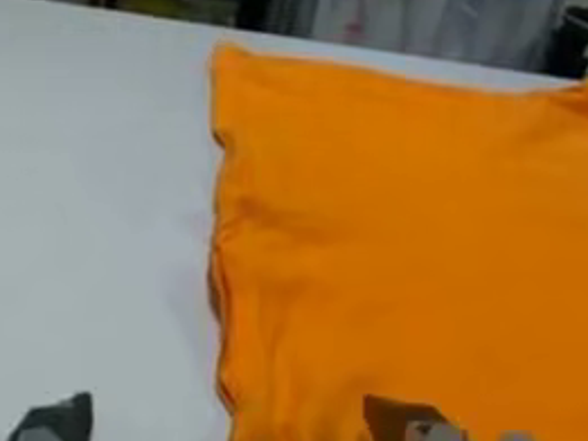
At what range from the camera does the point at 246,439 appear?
21.5cm

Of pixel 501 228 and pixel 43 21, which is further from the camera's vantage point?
pixel 43 21

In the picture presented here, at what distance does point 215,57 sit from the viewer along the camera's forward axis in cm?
56.4

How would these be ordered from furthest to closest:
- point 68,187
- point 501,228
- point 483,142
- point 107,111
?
point 483,142 > point 107,111 > point 501,228 > point 68,187

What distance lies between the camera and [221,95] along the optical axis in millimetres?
497

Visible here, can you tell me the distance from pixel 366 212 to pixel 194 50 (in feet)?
0.902

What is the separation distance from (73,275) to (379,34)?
5.207ft

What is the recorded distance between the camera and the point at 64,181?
357mm

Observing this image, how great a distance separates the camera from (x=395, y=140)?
49.3 cm

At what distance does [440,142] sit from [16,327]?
32.9cm

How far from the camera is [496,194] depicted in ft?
1.460

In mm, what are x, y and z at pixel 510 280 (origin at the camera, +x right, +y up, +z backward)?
(98, -28, -354)

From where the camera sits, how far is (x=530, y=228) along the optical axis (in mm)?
411

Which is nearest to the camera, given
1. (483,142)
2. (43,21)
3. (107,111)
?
(107,111)

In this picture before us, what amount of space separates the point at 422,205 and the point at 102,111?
19.9 cm

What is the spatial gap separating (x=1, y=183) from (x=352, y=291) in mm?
174

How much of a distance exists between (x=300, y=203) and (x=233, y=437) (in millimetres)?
183

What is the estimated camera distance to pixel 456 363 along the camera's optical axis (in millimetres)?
284

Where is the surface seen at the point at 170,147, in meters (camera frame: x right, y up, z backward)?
(-0.072, 0.042, -0.419)

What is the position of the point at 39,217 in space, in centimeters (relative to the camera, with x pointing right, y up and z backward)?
(-11.5, 0.2, -32.3)

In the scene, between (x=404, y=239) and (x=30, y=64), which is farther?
(x=30, y=64)

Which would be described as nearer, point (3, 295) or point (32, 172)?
point (3, 295)

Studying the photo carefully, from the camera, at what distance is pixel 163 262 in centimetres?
31.1
